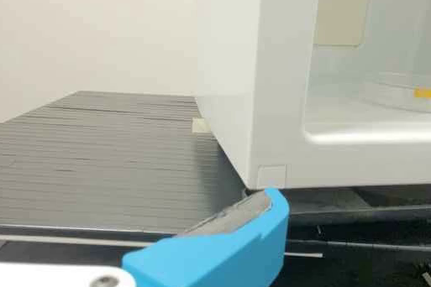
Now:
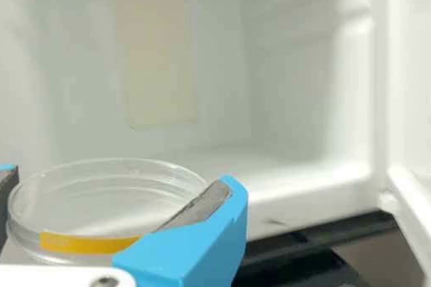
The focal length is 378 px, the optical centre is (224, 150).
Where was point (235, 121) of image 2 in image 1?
[404, 57]
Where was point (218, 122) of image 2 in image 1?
[385, 55]
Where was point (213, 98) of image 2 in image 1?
[387, 27]
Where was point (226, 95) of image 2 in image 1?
[402, 25]
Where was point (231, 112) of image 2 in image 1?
[402, 46]
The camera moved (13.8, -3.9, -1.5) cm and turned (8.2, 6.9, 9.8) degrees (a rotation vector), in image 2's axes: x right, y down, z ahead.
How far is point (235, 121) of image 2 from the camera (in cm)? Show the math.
Match in image 1: (404, 57)
Lens distortion: small
Without the rotation = (404, 57) rotated by (-8.2, -6.9, -9.8) degrees = (335, 92)
Shift in x = 335 − 235 = 100 px
Pixels from centre = 335 − 224 = 111 px
Depth = (focal length × move right − pixels from centre × move ahead) ÷ shift = (378 × 13.8 − 111 × (-1.5)) ÷ 100 = (5216.4 − (-166.5)) ÷ 100 = 5382.9 ÷ 100 = 53.8 cm
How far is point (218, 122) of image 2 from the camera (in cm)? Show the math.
Match in image 1: (385, 55)
Lens distortion: small
Without the rotation = (385, 55) rotated by (-8.2, -6.9, -9.8) degrees = (317, 93)
Shift in x = 317 − 218 = 99 px
Pixels from centre = 317 − 224 = 93 px
Depth = (focal length × move right − pixels from centre × move ahead) ÷ shift = (378 × 13.8 − 93 × (-1.5)) ÷ 99 = (5216.4 − (-139.5)) ÷ 99 = 5355.9 ÷ 99 = 54.1 cm
